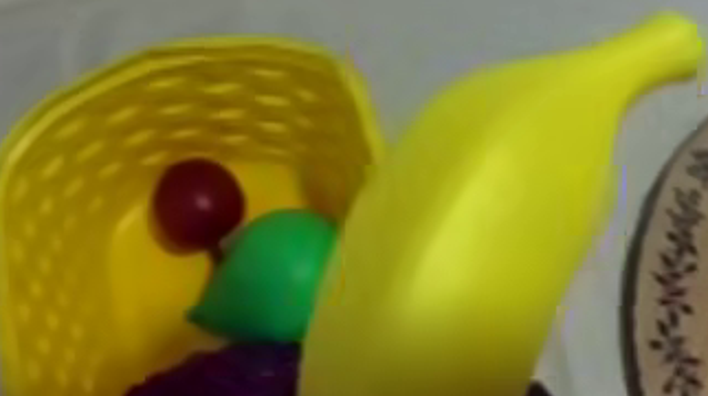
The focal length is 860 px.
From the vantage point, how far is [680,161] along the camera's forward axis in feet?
1.55

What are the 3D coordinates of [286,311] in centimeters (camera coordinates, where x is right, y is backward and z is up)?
(-3.2, -41.0, -5.5)

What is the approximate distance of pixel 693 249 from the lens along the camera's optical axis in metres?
0.45

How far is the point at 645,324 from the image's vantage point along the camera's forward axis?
1.439 ft

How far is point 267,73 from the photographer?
42.8cm

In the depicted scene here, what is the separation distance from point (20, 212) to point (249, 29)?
210mm

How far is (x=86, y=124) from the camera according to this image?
0.42m

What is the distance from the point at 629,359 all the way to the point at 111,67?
12.26 inches

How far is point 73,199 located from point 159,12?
177 mm

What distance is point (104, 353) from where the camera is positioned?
436 mm

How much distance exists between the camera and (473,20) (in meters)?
0.53

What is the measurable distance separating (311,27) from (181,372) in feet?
0.78

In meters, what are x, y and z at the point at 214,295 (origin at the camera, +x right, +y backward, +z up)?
(-0.072, -0.435, -0.051)

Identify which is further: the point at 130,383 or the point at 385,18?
the point at 385,18

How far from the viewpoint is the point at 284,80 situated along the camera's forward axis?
428 mm

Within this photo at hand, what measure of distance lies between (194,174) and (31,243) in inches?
3.92

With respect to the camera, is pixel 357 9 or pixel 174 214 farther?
pixel 357 9

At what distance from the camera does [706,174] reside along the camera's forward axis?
46.8cm

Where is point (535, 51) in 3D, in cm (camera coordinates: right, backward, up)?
(11.3, -51.6, 9.1)

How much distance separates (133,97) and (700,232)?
320 mm

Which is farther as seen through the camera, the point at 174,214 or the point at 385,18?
the point at 385,18
